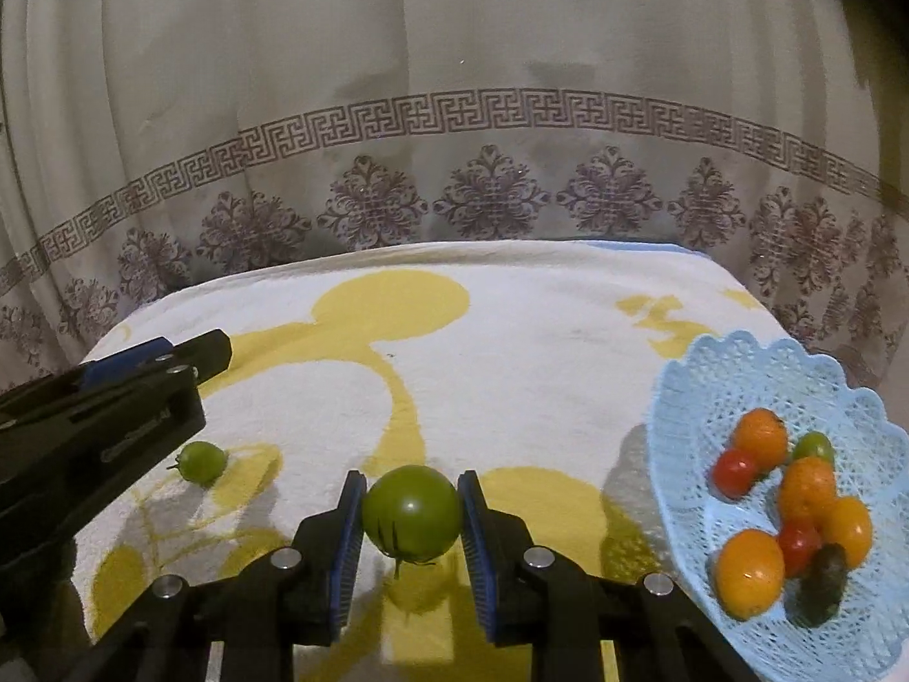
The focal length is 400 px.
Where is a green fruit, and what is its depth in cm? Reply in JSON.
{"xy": [411, 510], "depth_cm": 10.0}
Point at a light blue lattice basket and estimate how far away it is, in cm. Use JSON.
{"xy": [723, 379], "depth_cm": 18.0}
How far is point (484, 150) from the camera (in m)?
0.398
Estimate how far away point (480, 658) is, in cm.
13.9
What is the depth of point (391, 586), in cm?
17.3
